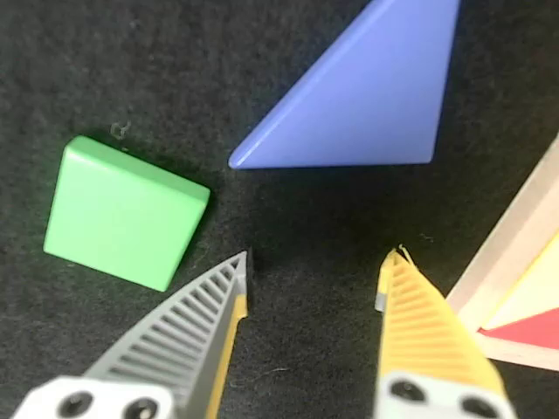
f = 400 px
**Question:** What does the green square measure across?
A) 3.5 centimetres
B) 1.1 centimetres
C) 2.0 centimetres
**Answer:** A

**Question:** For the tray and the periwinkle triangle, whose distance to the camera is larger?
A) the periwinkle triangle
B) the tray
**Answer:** B

